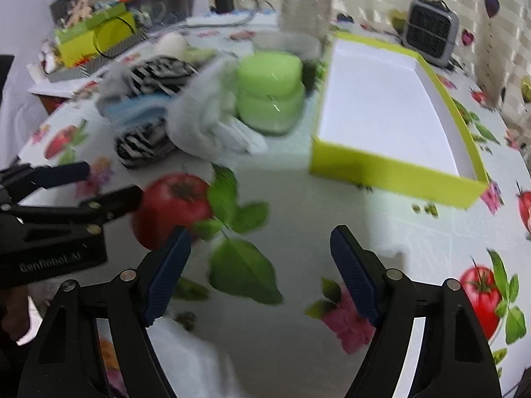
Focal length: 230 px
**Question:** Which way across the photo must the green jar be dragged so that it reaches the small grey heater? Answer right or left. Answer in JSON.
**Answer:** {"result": "right"}

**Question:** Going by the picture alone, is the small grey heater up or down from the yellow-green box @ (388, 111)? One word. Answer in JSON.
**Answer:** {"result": "up"}

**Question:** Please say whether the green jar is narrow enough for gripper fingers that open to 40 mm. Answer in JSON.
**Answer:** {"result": false}

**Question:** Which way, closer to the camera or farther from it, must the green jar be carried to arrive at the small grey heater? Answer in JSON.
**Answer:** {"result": "farther"}

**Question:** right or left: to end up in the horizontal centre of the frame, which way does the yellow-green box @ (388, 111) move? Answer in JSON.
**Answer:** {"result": "left"}

